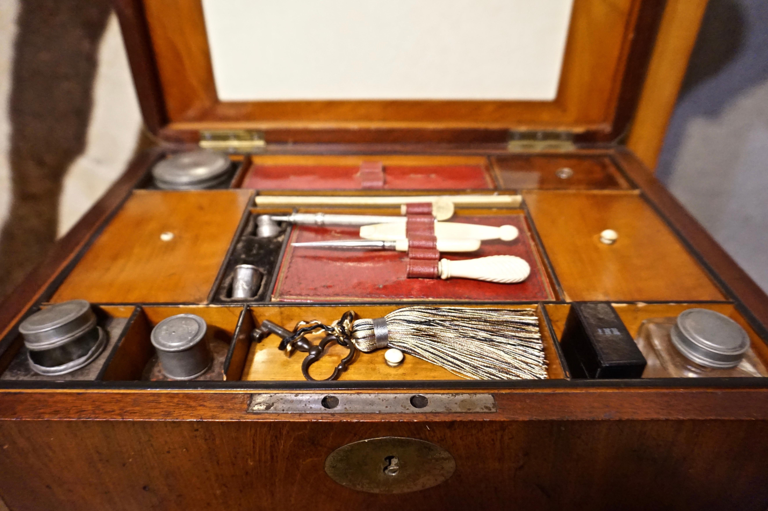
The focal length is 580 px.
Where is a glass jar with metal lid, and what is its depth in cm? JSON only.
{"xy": [62, 337], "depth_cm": 21.9}
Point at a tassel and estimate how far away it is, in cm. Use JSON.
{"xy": [461, 339], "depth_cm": 24.0}
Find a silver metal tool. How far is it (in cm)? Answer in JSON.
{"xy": [392, 245], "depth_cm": 27.2}
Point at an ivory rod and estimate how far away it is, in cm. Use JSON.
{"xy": [389, 199], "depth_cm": 30.6}
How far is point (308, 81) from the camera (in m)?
0.34
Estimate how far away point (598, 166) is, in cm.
34.5
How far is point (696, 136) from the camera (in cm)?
34.8
